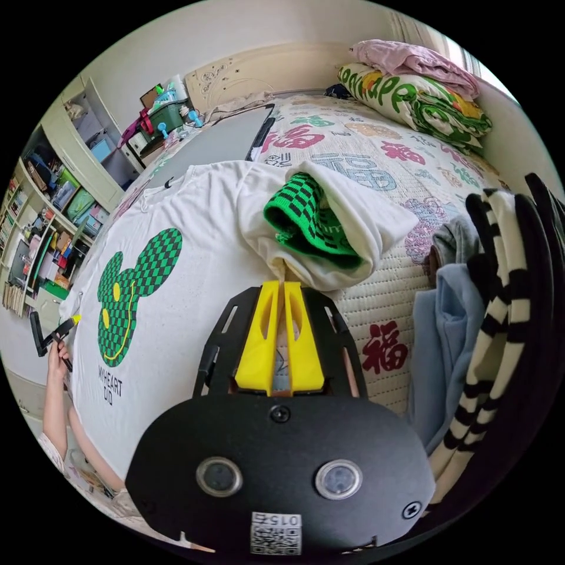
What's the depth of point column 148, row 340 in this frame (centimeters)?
Around 35.6 cm.
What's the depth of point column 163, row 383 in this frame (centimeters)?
Around 30.6 cm.
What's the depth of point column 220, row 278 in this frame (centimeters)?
Around 38.0 cm.
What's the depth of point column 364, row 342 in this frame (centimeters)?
Around 26.6 cm.
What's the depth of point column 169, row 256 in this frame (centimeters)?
Around 44.9 cm.
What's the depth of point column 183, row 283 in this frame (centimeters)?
Around 39.4 cm.
